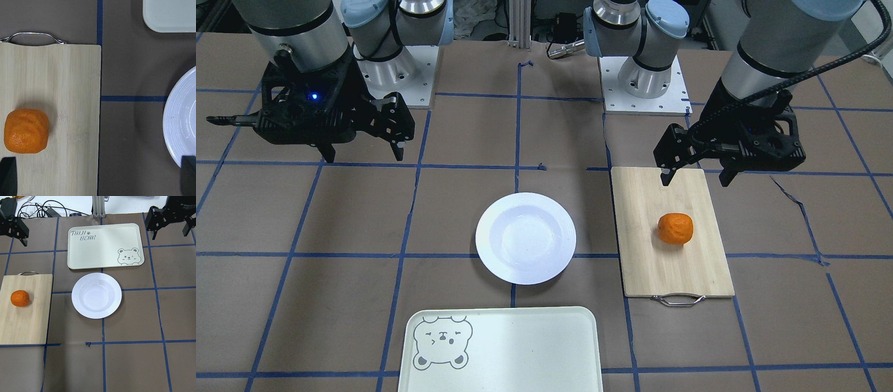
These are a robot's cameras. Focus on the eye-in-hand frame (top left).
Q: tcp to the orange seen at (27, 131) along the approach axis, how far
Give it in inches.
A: 9.2
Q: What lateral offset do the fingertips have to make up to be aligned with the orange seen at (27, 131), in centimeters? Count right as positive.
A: -8.5
